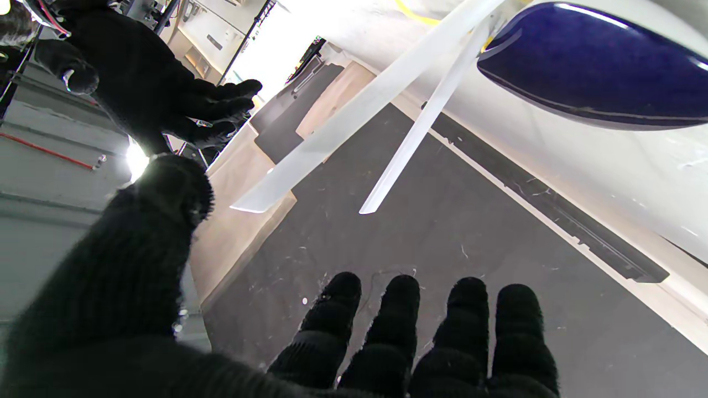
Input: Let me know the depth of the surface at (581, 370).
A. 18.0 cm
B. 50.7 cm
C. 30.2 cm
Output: B.
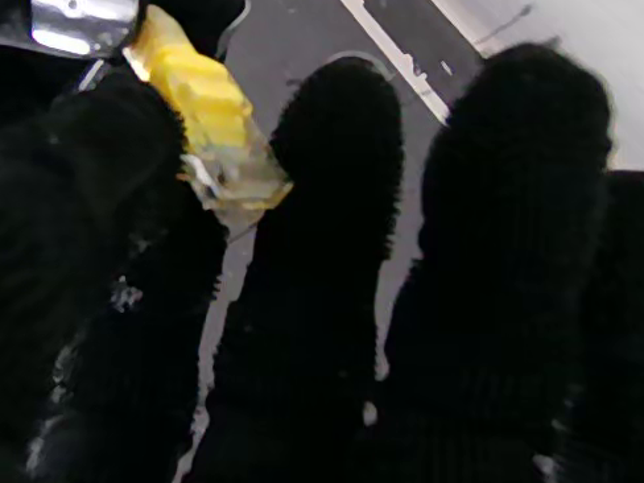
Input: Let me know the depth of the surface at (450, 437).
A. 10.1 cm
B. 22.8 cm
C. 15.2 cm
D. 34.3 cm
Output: A.
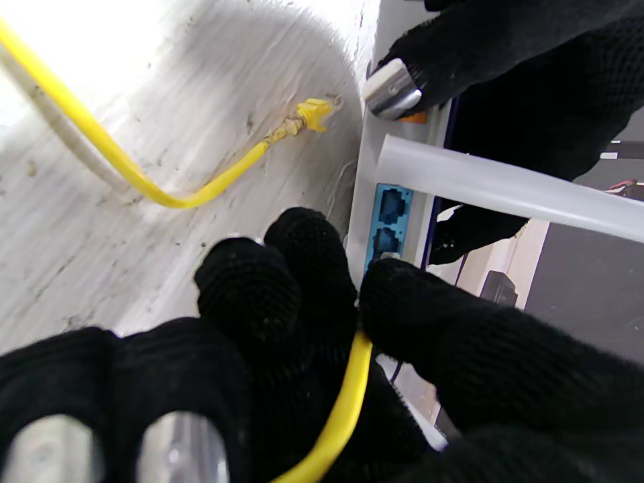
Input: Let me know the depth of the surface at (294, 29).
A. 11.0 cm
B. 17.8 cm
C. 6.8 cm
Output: B.
